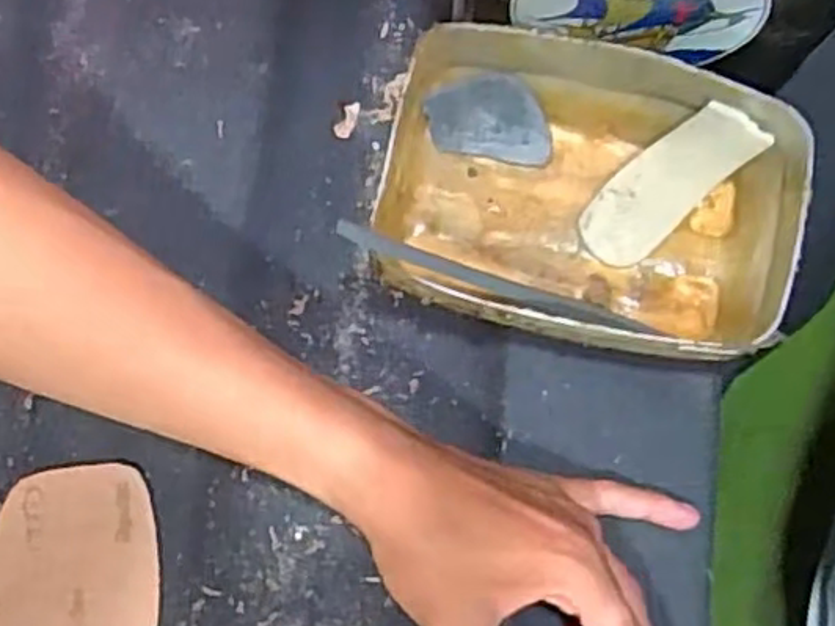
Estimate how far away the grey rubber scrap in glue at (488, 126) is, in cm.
46.4
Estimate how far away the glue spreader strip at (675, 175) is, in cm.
44.9
